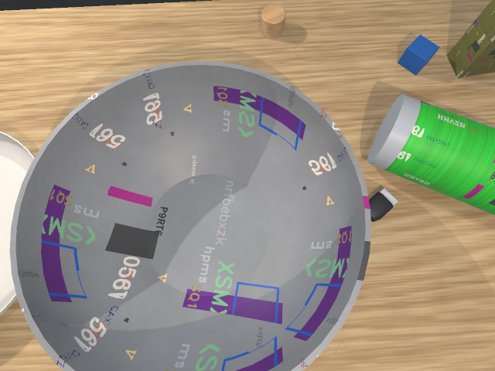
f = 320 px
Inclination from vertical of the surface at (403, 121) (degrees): 75°
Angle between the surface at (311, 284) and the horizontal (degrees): 49°
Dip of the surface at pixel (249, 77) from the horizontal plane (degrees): 88°
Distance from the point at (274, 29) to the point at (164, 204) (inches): 9.1 inches
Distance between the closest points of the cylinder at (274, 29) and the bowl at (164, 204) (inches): 5.0 inches
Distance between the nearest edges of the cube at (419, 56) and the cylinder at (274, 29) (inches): 5.4 inches
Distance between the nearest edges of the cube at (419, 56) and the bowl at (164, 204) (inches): 6.8 inches
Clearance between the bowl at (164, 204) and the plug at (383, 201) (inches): 2.1 inches
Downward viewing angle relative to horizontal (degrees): 71°
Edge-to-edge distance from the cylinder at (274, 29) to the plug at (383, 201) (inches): 8.4 inches
